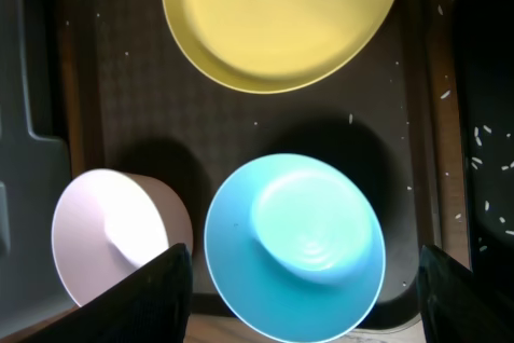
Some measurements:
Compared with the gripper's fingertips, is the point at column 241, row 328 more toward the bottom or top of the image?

Bottom

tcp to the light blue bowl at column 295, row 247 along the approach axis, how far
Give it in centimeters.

Approx. 13.7 cm

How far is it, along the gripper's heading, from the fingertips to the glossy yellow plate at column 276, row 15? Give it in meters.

Approx. 0.209 m

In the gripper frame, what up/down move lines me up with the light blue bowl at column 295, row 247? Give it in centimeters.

10.7 cm down

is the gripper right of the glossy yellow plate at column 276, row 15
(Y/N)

Y

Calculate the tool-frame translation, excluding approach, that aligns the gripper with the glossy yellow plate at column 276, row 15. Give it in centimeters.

2.0 cm left, 5.2 cm up

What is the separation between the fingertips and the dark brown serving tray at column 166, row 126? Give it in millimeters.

Approx. 242 mm

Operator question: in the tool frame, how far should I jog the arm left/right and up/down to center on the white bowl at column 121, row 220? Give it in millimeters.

163 mm left, 119 mm down

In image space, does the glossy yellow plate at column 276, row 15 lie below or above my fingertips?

Above

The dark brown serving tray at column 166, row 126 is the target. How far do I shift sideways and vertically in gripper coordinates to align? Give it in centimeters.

11.7 cm left, 3.7 cm down

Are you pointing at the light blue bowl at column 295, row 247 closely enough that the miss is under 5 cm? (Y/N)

N

